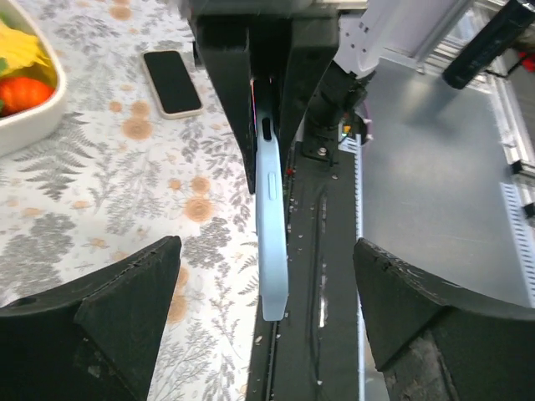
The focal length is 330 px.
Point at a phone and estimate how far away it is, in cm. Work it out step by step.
Location: (175, 92)
Edges: (152, 90), (190, 76)
Size in the image = sqrt((190 - 152)^2 + (90 - 76)^2) = 40 px
True size ≈ 7.4 cm
Depth = focal length * true size / size in the image = 330 * 7.4 / 40 = 61.0 cm
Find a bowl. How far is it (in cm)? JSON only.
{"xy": [22, 129], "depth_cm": 41.9}
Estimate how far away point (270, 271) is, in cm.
14.9
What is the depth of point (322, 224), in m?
0.535
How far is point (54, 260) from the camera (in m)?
0.411
